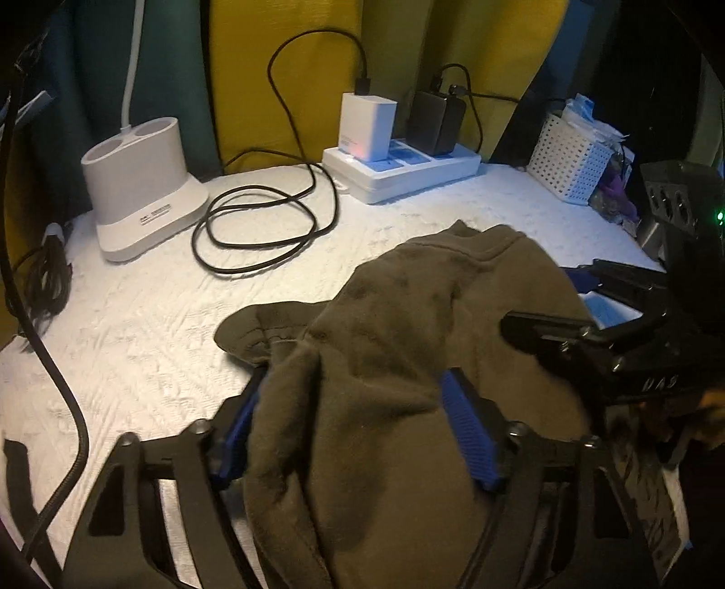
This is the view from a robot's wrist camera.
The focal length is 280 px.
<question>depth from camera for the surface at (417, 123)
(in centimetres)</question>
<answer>23.9 centimetres</answer>
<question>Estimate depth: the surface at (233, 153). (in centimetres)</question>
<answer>22.7 centimetres</answer>
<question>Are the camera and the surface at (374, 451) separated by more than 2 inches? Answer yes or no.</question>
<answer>Yes</answer>
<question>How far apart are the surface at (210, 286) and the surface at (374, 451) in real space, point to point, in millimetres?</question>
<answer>125 millimetres</answer>
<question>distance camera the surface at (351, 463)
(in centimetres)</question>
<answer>8.4 centimetres</answer>
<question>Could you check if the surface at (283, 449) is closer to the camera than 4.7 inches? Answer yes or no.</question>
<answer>Yes</answer>
